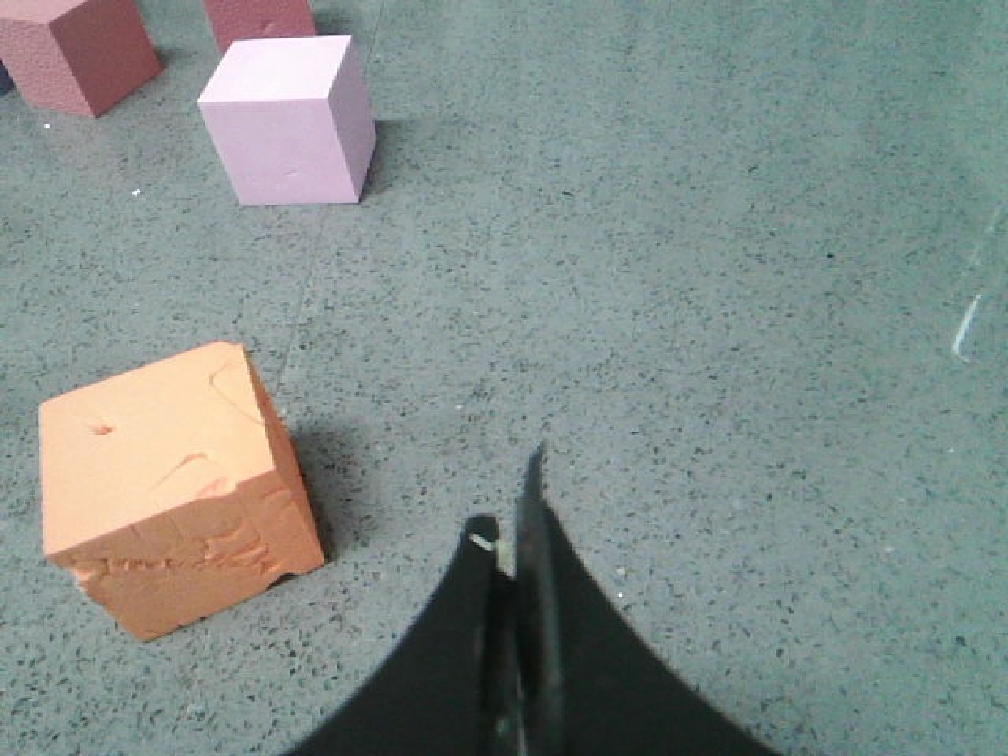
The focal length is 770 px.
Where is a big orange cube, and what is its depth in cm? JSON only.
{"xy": [177, 511], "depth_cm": 21.7}
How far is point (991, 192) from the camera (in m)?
0.367
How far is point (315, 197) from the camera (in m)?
0.401
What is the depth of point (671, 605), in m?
0.247
